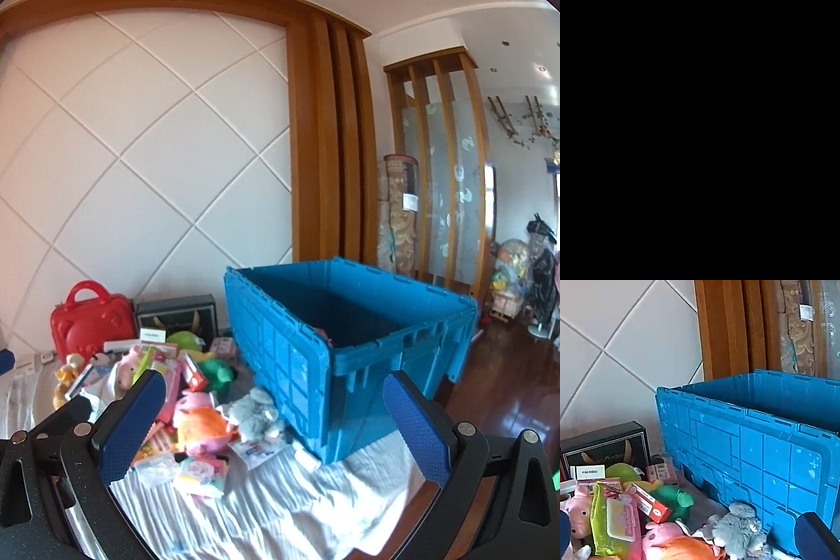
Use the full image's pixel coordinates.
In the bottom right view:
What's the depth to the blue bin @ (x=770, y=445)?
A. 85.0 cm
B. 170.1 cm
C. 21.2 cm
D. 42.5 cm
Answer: D
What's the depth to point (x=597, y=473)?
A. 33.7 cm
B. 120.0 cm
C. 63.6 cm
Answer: C
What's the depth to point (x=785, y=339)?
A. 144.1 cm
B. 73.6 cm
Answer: A
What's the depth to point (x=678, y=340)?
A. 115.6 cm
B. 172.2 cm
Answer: A
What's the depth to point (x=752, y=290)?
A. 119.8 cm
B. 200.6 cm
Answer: A
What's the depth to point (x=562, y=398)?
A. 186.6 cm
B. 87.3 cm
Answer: B
